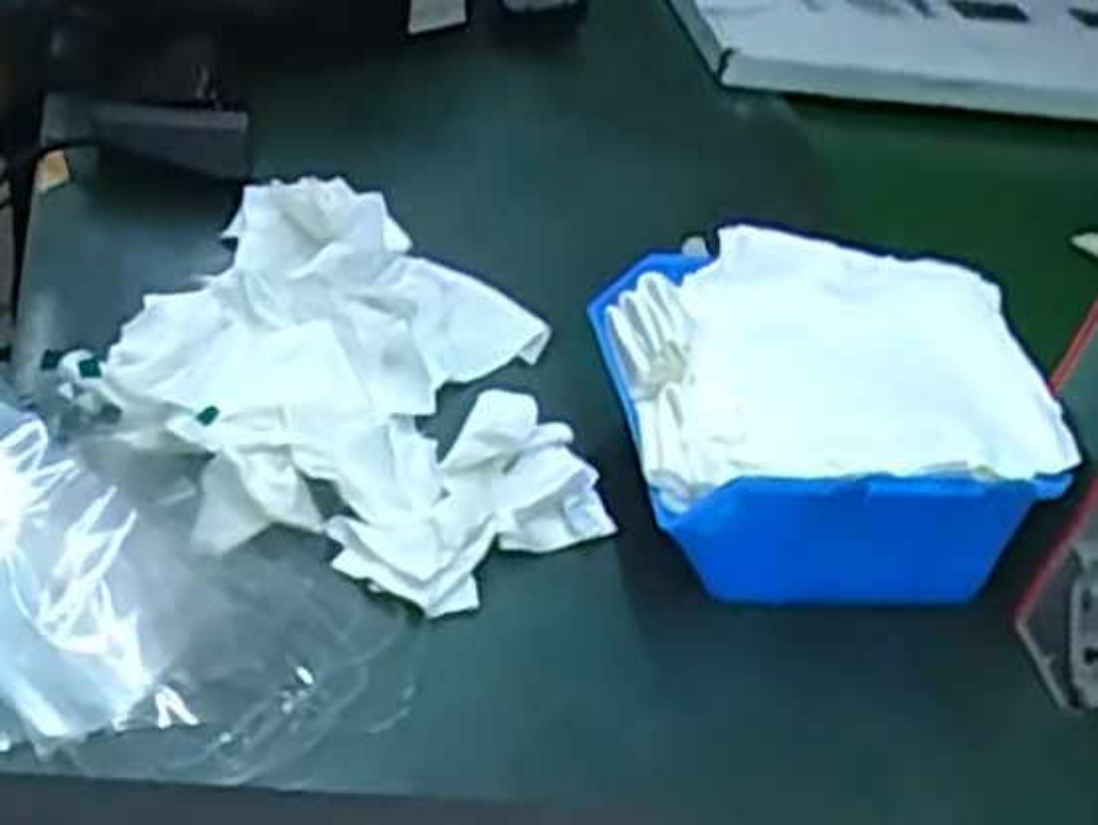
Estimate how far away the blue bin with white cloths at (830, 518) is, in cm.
52.9
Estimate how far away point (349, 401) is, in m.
0.539
